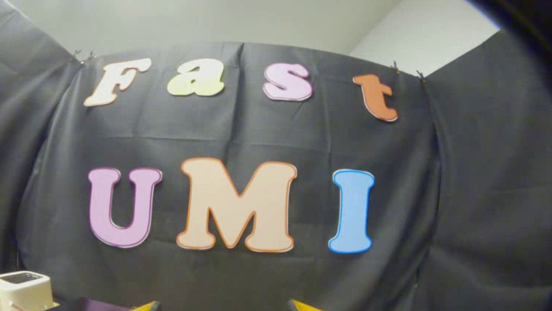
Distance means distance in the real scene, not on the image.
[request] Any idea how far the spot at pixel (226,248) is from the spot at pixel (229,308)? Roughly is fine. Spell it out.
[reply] Twenty-two centimetres.
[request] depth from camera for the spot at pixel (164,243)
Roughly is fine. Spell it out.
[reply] Sixty-one centimetres.
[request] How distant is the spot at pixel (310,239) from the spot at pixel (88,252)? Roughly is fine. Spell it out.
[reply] Seventy-five centimetres.
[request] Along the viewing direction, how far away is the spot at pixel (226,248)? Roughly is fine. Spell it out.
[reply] Sixty-three centimetres.
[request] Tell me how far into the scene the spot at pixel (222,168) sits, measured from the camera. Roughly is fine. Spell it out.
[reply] Seventy-one centimetres.
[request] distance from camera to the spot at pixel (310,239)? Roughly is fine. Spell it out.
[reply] Sixty-eight centimetres.
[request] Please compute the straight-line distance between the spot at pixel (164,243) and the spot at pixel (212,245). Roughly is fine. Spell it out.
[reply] Fifteen centimetres.
